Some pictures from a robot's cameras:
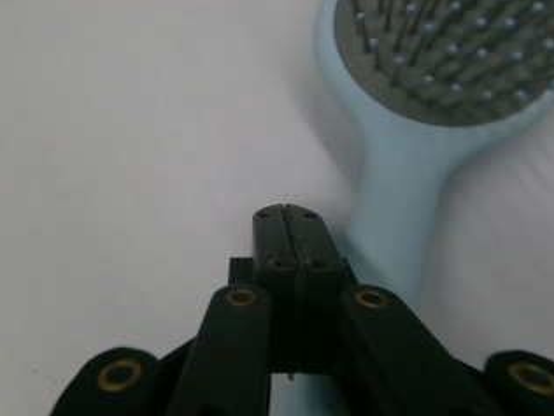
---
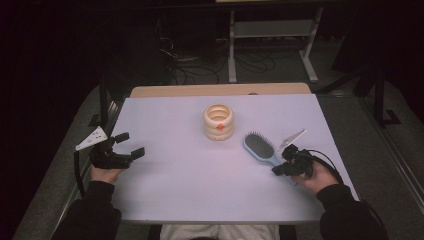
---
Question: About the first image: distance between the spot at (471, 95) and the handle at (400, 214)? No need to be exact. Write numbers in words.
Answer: Forty-two millimetres

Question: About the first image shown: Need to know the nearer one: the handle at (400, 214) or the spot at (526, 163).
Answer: The handle at (400, 214)

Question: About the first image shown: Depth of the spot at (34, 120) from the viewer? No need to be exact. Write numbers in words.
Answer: One hundred thirty-five millimetres

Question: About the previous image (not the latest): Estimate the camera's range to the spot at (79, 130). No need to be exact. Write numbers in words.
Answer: One hundred thirty-two millimetres

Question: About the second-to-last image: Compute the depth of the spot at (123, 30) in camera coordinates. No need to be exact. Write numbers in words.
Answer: One hundred forty millimetres

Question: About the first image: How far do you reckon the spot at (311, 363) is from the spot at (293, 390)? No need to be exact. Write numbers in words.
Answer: Nine millimetres

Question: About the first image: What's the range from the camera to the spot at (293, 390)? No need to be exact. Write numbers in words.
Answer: Seventy-nine millimetres

